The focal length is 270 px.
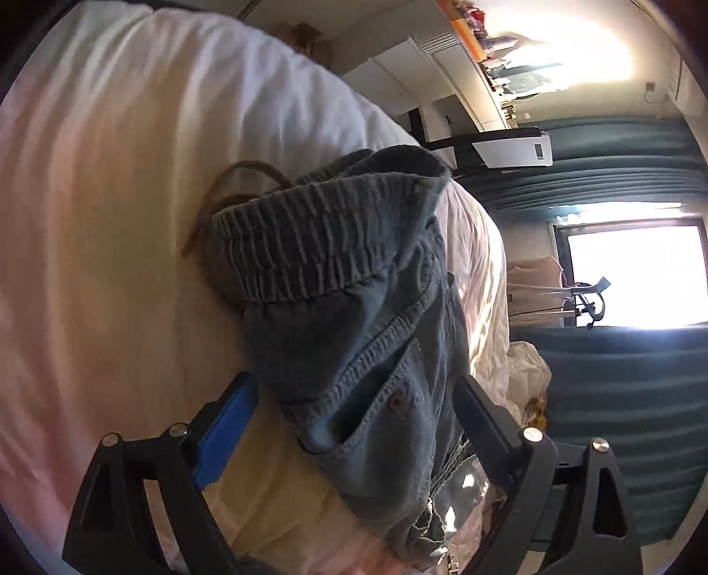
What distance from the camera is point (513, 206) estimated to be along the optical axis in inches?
53.56

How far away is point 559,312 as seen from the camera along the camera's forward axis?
3.526 feet

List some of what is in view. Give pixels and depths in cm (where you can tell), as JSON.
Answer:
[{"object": "jeans", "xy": [354, 354]}, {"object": "duvet", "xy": [111, 221]}, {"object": "elastic waistband", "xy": [310, 239], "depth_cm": 11.2}, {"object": "teal curtains", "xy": [620, 398]}]

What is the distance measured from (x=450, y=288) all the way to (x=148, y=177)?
24.3cm

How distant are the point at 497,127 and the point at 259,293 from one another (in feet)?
4.406

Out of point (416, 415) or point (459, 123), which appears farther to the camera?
point (459, 123)

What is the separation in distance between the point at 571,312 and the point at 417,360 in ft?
4.330

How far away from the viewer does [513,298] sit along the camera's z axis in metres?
1.310

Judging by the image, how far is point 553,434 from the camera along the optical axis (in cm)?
118.4

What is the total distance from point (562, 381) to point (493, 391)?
1.105 m

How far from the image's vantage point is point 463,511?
1.292 feet

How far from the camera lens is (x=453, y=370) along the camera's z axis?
10.16 inches

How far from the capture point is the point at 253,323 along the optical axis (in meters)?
0.123

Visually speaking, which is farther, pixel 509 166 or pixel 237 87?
pixel 509 166

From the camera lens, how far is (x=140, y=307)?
9.9 centimetres

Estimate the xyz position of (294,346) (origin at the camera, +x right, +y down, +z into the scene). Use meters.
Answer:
(-0.028, 0.021, 0.125)

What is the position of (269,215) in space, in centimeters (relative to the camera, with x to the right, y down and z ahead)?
(-3.6, -3.7, 10.8)
